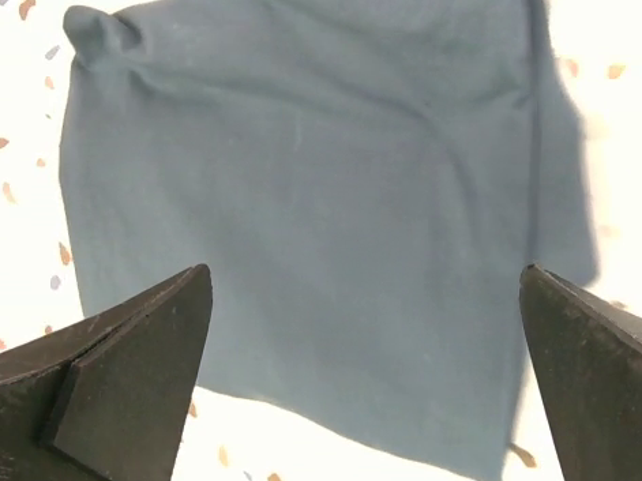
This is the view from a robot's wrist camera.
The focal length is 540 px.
How far does the camera sit from the spot at pixel column 513, row 195 in inches? Round it.
Roughly 9 inches
Tell me the distance from the camera to the spot at pixel column 453, row 131. Answer in inches. Round it.
Roughly 10 inches
The spot at pixel column 453, row 131 from the spot at pixel column 331, row 408, distance in inches? Round it.
Roughly 6 inches
